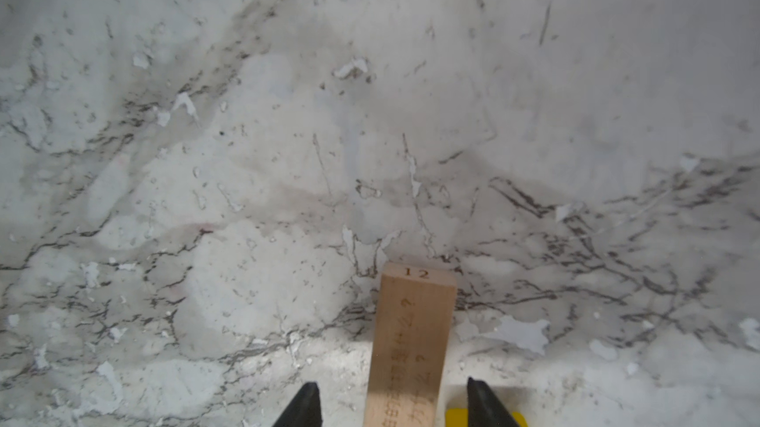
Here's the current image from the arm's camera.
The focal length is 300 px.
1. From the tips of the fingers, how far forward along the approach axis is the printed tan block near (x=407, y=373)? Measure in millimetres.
7
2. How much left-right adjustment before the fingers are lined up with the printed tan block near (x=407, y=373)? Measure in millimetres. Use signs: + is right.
7
